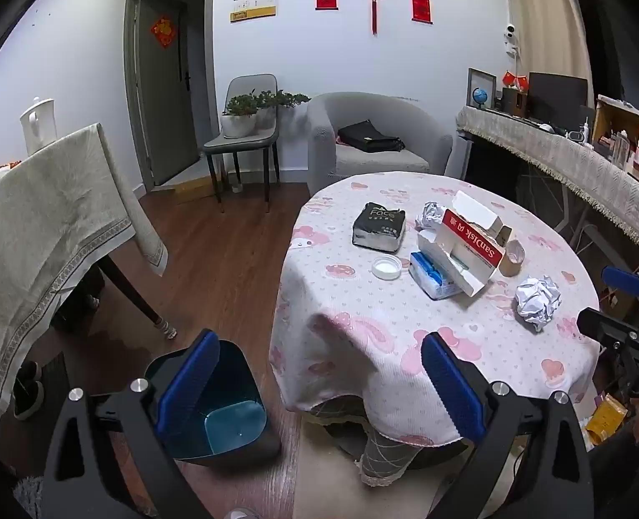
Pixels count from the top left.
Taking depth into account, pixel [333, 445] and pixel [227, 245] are 1.00m apart.
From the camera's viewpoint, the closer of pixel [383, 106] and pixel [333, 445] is pixel [333, 445].
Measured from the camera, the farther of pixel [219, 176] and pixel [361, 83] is pixel [219, 176].
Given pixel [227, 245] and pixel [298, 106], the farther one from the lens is pixel [298, 106].
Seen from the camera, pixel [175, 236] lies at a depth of 1.29m.
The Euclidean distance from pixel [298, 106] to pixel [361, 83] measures 0.45m.
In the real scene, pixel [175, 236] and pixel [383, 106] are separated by 1.47m, point to point.
